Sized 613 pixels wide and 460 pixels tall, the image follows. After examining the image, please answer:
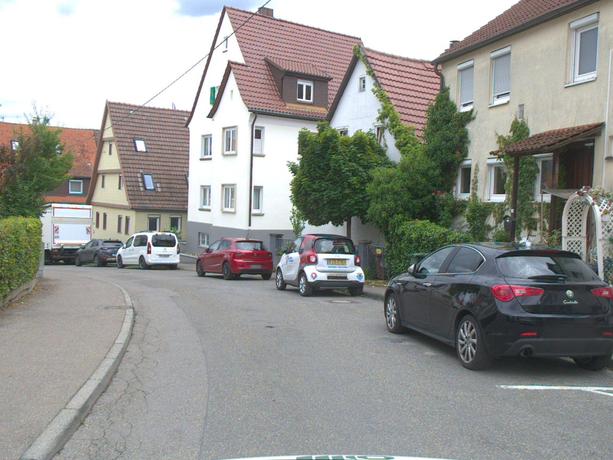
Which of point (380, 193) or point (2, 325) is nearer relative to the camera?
point (2, 325)

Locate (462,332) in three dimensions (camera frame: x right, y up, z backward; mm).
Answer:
(1889, -1182, -7498)

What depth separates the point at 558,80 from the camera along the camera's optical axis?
45.3 ft

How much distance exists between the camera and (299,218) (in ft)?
86.6

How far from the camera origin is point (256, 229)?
31246 millimetres

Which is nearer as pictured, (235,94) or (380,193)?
(380,193)

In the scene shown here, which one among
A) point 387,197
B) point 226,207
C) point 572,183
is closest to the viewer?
point 572,183

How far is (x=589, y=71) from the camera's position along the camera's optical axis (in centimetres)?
1334

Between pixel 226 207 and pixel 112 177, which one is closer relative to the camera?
pixel 226 207

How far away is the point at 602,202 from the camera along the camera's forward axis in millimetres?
9886

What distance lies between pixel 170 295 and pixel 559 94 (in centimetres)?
1028

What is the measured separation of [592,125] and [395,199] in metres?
6.60

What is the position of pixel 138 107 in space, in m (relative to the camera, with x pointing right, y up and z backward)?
(-12.00, 8.29, -44.20)

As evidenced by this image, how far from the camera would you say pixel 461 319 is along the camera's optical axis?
25.0ft

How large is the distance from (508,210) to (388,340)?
7.78 meters

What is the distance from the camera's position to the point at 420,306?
883cm

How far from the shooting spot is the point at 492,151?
13615 mm

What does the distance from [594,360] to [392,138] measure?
53.2 ft

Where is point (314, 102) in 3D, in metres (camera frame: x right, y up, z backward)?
(0.44, 6.59, -33.59)

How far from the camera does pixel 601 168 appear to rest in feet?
41.2

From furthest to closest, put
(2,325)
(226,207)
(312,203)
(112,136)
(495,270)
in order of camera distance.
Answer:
(112,136) → (226,207) → (312,203) → (2,325) → (495,270)

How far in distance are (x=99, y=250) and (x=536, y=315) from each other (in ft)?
101

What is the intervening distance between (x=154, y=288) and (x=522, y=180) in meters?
10.4
